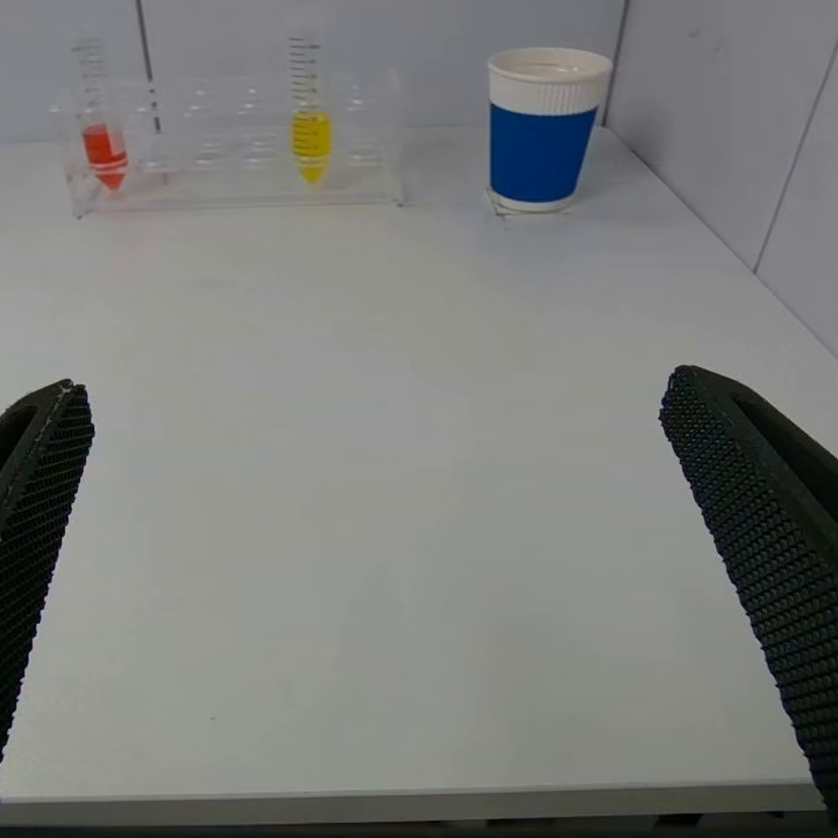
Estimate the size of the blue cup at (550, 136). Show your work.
Physical size ≈ 10.6 cm
Edges: (550, 48), (550, 211)
Size in pixels = 211 - 48 = 163 px
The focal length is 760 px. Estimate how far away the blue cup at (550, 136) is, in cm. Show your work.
Distance from the camera = focal length * physical size / size in pixels = 760 * 10.6 / 163 = 49.4 cm
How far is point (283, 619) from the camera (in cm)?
25.5
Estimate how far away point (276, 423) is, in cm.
34.1
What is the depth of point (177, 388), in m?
0.365
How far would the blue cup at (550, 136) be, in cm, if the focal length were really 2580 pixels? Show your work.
Distance from the camera = focal length * physical size / size in pixels = 2580 * 10.6 / 163 = 167.8 cm
